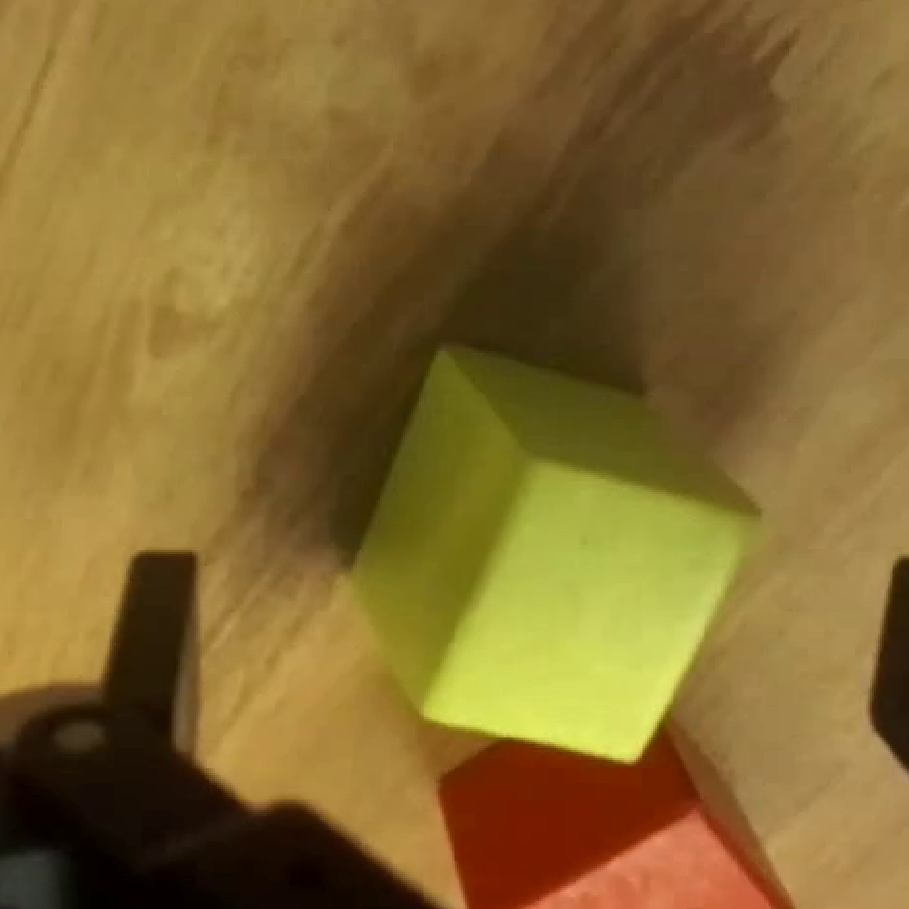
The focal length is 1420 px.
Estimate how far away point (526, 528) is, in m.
0.14
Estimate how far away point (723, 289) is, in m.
0.17
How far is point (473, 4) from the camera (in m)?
0.15
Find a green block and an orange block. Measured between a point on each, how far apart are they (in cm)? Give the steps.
Green block: at (557, 535), depth ≈ 14.6 cm
Orange block: at (592, 842), depth ≈ 17.5 cm
Difference in the image plane ≈ 4.1 cm
Depth difference = 17.5 − 14.6 = 2.9 cm
Straight-line distance = √(difference in the image plane² + depth difference²) = √(4.1² + 2.9²) = 5.0 cm
